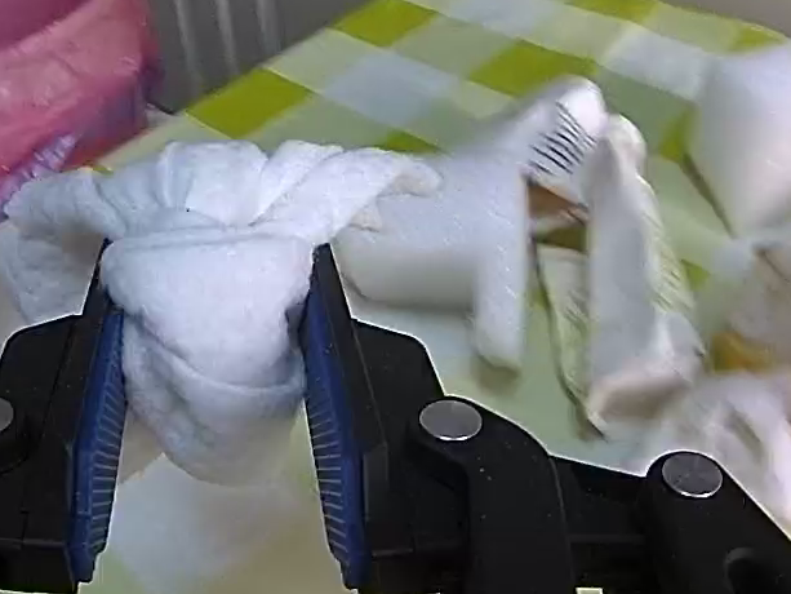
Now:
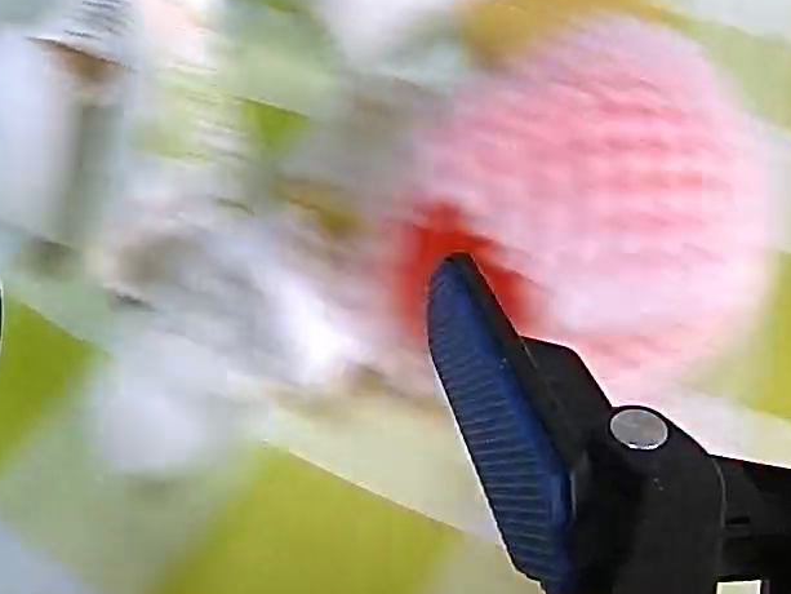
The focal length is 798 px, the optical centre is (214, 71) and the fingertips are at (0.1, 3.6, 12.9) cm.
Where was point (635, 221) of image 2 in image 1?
out of view
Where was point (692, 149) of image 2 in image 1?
out of view
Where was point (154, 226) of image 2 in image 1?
[668, 374]
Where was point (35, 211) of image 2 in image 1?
[521, 339]
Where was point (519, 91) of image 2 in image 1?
out of view
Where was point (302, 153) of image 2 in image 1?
[739, 311]
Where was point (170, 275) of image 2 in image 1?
[675, 416]
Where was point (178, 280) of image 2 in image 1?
[682, 422]
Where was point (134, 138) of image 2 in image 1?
[644, 289]
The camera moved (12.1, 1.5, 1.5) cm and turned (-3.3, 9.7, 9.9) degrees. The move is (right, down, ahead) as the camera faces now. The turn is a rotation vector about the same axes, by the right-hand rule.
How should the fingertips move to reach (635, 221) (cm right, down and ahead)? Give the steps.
Match in image 1: out of view, so can't triangulate
Depth ≈ 13.0 cm
Right of the camera ≈ 7.8 cm
Down from the camera ≈ 2.8 cm
Offset = (right, down, depth) − fingertips = (7.8, 2.8, 13.0) − (0.1, 3.6, 12.9) = (7.7, -0.8, 0.1) cm
Between the fingers? no
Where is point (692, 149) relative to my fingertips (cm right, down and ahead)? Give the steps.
Match in image 1: out of view, so can't triangulate
Depth ≈ 13.2 cm
Right of the camera ≈ 9.1 cm
Down from the camera ≈ 1.5 cm
Offset = (right, down, depth) − fingertips = (9.1, 1.5, 13.2) − (0.1, 3.6, 12.9) = (9.0, -2.1, 0.3) cm
Between the fingers? no
